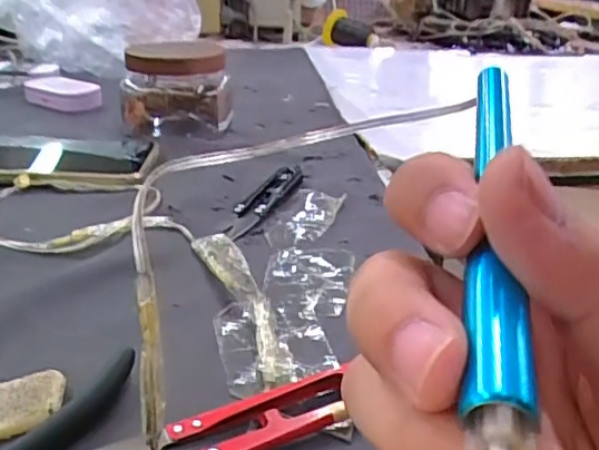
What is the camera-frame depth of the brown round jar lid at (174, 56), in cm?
56.0
